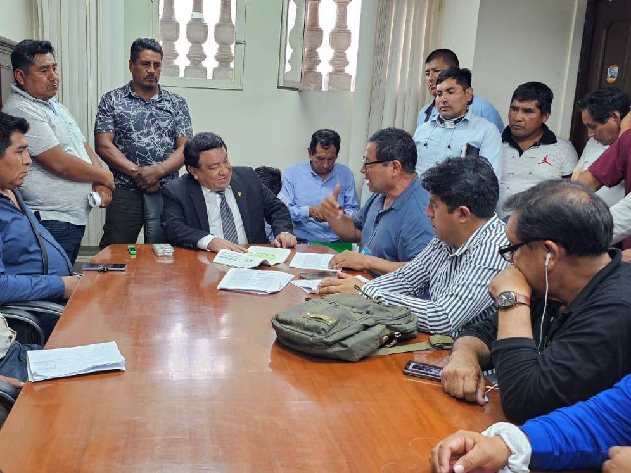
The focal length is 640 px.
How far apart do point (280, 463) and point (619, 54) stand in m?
4.23

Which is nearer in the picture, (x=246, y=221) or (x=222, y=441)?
(x=222, y=441)

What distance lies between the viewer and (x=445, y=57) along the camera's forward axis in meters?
4.49

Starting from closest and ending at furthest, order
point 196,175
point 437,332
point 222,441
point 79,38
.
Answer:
1. point 222,441
2. point 437,332
3. point 196,175
4. point 79,38

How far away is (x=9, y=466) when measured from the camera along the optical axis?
1.23 metres

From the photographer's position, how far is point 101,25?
5087 mm

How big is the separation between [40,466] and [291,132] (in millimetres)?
4937

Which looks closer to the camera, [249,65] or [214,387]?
[214,387]

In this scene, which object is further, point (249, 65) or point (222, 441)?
point (249, 65)

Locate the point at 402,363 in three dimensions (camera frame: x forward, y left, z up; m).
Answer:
(1.90, -0.25, -0.37)

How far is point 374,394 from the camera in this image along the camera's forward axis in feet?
5.49

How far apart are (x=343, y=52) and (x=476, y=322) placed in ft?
13.6

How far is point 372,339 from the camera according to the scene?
6.21ft

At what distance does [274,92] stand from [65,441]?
4839 mm

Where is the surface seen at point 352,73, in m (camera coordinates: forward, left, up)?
(5.84, -0.33, 1.48)

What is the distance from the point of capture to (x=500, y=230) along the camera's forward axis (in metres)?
2.24

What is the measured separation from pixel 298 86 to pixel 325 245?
1.91 meters

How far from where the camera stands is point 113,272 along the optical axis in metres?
2.73

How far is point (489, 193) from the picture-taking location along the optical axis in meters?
2.25

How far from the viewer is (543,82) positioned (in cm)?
501

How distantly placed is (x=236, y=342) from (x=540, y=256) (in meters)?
0.90

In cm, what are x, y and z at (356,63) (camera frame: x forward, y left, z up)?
(553, -34, 149)

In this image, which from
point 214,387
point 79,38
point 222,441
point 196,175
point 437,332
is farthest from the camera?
point 79,38
